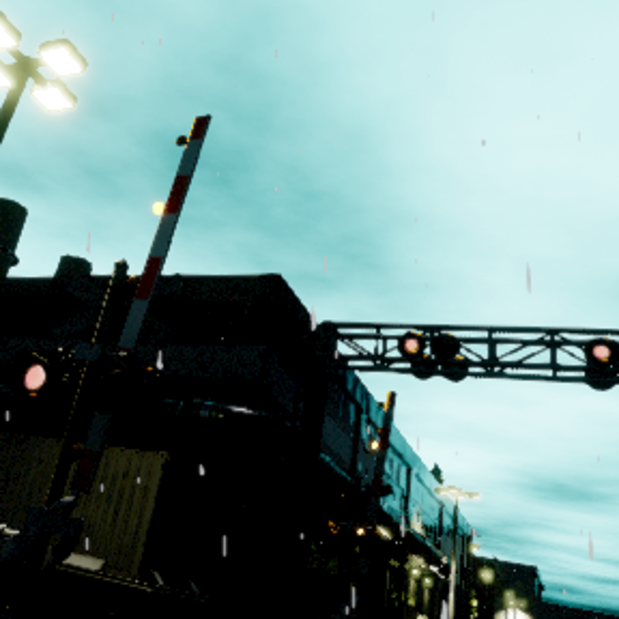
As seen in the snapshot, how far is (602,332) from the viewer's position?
1709 centimetres

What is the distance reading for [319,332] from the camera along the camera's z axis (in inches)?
769

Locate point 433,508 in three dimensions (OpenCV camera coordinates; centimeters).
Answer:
(752, 1270, 4802)

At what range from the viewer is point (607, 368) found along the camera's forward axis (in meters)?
16.7

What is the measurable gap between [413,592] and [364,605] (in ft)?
31.9

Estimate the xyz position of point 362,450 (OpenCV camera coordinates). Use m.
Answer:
(1.96, 5.93, 31.15)

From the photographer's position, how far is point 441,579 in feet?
158

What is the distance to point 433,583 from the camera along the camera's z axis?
47774 millimetres

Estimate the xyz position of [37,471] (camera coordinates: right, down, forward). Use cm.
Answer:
(-671, 391, 1632)

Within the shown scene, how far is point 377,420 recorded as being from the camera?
33388mm

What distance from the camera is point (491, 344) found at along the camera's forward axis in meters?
17.7

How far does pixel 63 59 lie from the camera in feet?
38.7

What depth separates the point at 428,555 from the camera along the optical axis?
38829 mm
